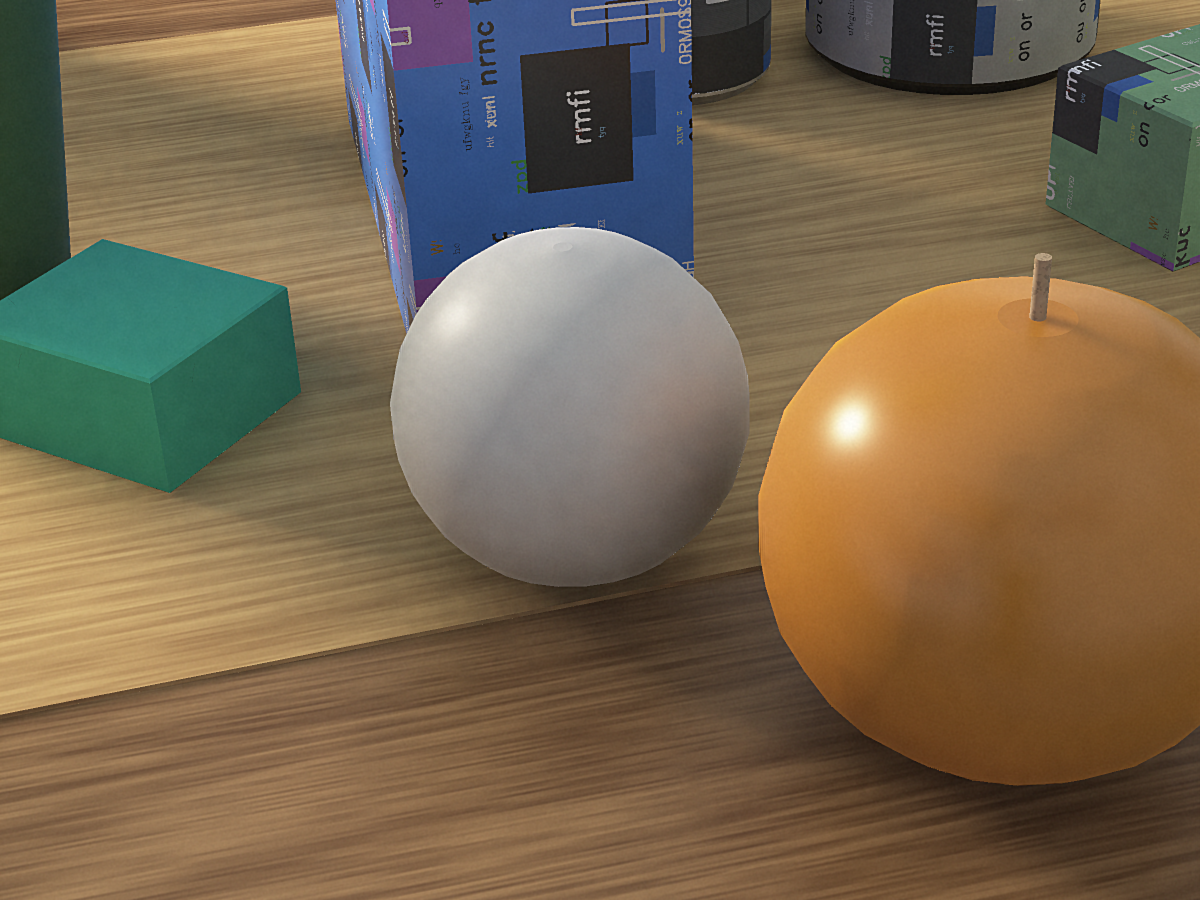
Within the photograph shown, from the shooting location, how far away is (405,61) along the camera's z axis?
39.2 cm

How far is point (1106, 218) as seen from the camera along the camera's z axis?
48.7 centimetres

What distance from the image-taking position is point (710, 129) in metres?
0.55

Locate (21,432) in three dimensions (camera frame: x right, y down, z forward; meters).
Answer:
(-0.122, -0.004, 0.424)

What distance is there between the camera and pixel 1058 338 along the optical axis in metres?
0.30

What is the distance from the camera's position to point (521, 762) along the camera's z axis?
338 millimetres

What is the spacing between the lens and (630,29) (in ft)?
1.31

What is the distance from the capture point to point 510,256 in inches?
13.83

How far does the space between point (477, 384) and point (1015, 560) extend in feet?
0.33

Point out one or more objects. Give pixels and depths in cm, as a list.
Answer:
- block (142, 362): 40.0 cm

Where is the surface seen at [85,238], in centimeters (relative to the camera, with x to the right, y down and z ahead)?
(-13.0, -5.3, 50.9)

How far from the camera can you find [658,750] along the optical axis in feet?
1.11

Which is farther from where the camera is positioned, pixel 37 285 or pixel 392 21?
pixel 37 285

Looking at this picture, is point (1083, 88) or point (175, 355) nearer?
point (175, 355)

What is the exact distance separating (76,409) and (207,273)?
43mm

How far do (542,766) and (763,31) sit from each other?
29.0cm

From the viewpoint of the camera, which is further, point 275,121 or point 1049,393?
point 275,121

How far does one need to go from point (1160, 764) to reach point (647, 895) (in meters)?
0.09
